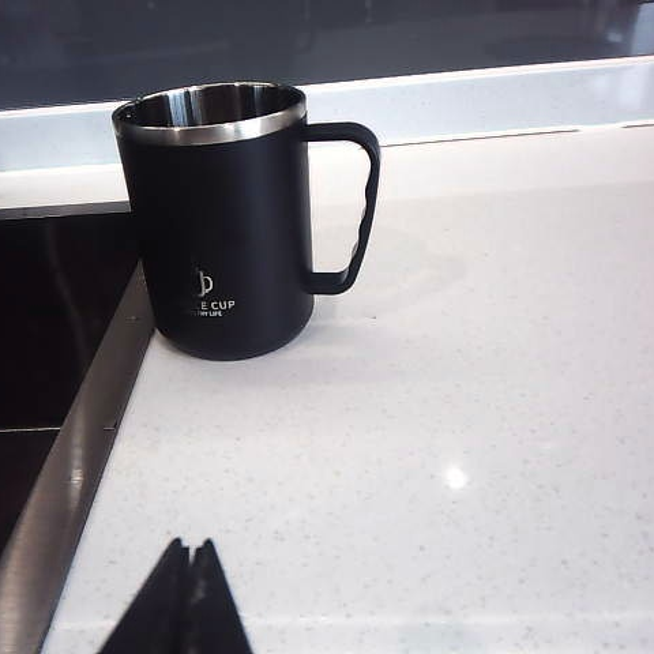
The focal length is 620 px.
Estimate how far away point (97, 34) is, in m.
0.546
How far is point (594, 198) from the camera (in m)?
0.428
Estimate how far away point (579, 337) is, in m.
0.291
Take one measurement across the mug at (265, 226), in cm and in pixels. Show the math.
Physical size ≈ 12.7 cm
Edges: (235, 83), (289, 339)
Size in pixels = √((289 - 235)² + (339 - 83)²) = 262 px
